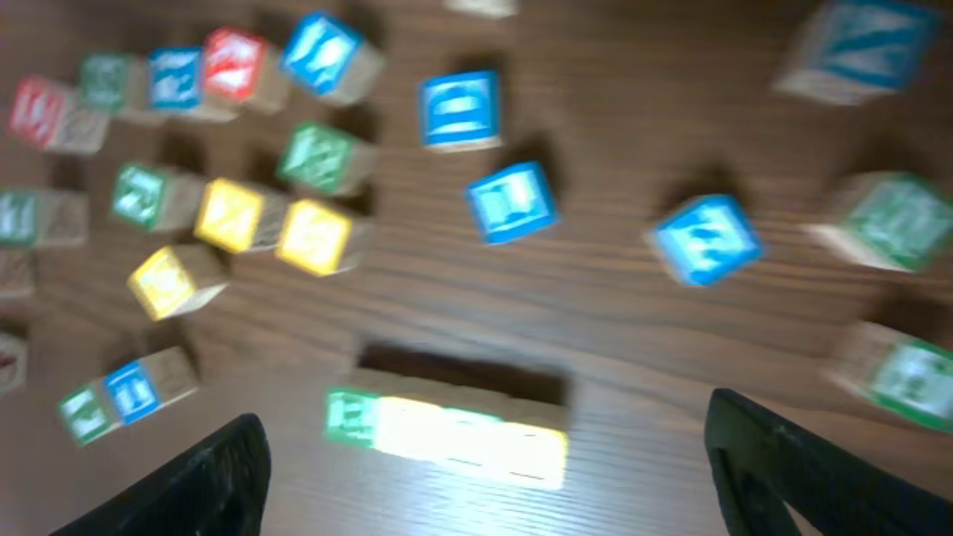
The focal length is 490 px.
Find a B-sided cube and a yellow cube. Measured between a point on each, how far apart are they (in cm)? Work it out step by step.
B-sided cube: at (332, 60), depth ≈ 23.1 cm
Yellow cube: at (408, 417), depth ≈ 24.1 cm
Offset across the image ≈ 17.8 cm
Depth offset = 24.1 − 23.1 = 1.0 cm
Total distance = √(offset across the image² + depth offset²) = √(17.8² + 1.0²) = 17.8 cm
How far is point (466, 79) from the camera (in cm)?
21.8
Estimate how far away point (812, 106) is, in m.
0.22
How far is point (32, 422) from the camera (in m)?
0.34
